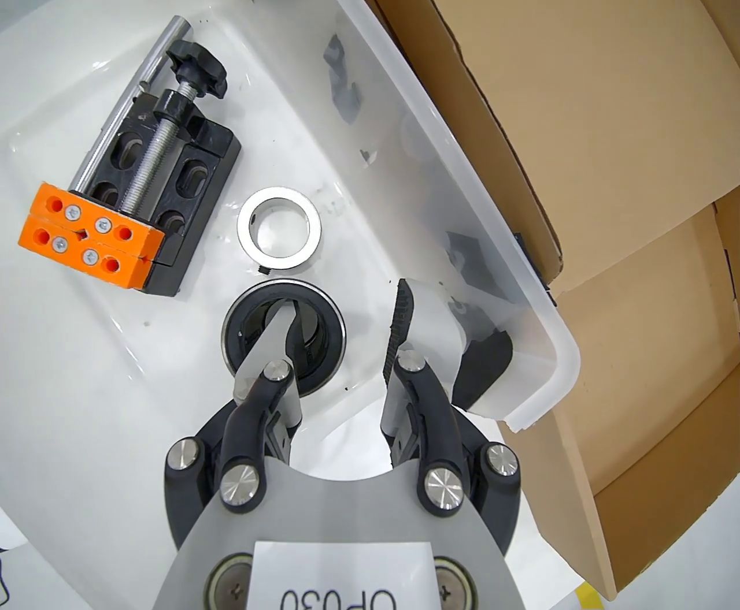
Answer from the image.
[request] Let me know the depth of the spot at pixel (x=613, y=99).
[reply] The spot at pixel (x=613, y=99) sits about 15.3 centimetres away.
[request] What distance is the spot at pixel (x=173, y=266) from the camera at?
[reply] Roughly 15.8 centimetres.
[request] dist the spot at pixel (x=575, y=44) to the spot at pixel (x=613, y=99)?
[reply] About 4.1 centimetres, straight-line.
